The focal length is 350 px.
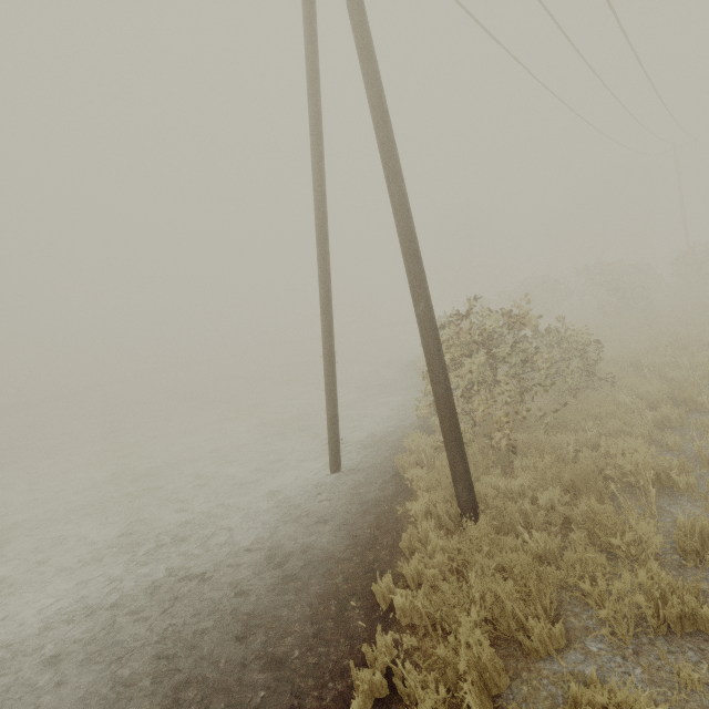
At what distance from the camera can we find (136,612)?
511 cm

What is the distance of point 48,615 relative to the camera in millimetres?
5484

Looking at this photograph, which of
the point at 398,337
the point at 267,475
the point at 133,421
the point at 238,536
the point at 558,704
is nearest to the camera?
the point at 558,704

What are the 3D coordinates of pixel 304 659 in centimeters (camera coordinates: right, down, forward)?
(-54, 326, 378)

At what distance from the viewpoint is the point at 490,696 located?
9.84 ft

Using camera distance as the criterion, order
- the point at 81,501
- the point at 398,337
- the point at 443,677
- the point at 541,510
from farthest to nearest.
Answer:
the point at 398,337
the point at 81,501
the point at 541,510
the point at 443,677

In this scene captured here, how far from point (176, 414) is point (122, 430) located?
9.54ft

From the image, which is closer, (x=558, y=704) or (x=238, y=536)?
(x=558, y=704)

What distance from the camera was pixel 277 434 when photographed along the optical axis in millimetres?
12734

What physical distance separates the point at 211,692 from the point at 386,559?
242cm

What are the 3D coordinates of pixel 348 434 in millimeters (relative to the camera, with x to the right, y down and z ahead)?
(-187, 2469, 10898)

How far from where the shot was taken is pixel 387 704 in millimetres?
3178

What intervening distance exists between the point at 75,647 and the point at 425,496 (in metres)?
5.16

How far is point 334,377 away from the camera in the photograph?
7.48m

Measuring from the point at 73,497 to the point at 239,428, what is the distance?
227 inches

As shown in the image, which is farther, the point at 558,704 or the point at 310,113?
the point at 310,113

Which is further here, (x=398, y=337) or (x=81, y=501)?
(x=398, y=337)

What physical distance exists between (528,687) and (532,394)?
16.9ft

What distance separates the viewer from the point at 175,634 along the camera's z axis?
4527 mm

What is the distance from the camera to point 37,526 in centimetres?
912

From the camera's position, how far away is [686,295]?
22219mm
